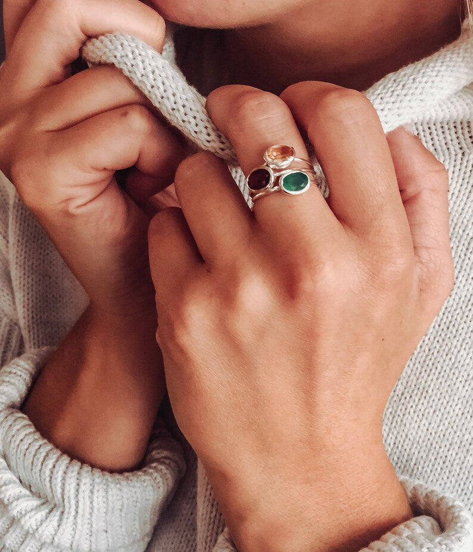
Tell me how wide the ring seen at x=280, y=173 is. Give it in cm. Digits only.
1.9
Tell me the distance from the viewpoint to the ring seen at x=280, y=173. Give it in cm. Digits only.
21.7
